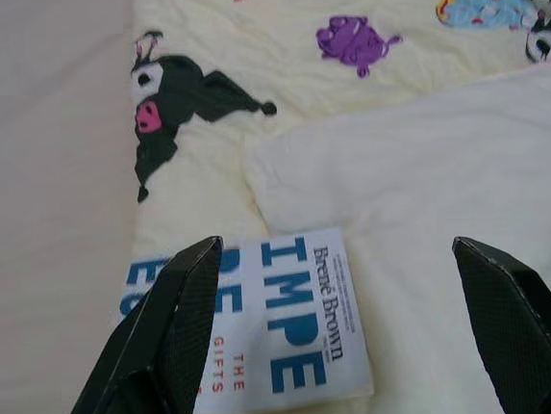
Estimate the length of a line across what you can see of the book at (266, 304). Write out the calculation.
Physical span ≈ 13.8 cm
Edges: (256, 242), (283, 409)
Apparent span = sqrt((283 - 256)^2 + (409 - 242)^2) = 169 px
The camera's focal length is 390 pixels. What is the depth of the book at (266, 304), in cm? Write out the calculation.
Distance = focal length * physical span / apparent span = 390 * 13.8 / 169 = 31.8 cm
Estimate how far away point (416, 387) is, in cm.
28.8
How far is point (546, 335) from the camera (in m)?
0.071
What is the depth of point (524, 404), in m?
0.077
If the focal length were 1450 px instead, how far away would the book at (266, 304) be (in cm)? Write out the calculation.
Distance = focal length * physical span / apparent span = 1450 * 13.8 / 169 = 118.4 cm
